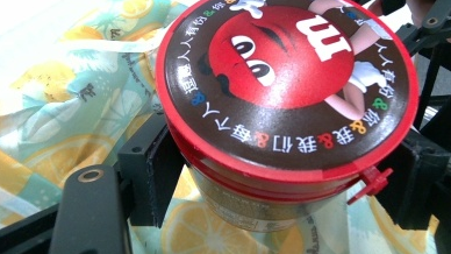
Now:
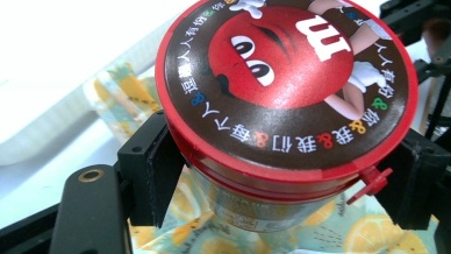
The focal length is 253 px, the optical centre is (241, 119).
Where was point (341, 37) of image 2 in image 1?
moved
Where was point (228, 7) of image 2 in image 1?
moved
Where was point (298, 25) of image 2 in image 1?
moved
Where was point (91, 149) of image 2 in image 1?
out of view
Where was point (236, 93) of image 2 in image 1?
moved
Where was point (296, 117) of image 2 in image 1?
moved
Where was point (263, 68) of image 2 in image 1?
moved
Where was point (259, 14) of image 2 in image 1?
moved
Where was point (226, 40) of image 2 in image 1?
moved
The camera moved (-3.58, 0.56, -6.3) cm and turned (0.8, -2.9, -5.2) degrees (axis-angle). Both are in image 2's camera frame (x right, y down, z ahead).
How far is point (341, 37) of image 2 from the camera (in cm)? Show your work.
Same point in image 1: it moved, so can't triangulate
Depth by eye ≈ 7.3 cm
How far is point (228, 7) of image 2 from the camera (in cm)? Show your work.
Same point in image 1: it moved, so can't triangulate
Depth by eye ≈ 7.9 cm
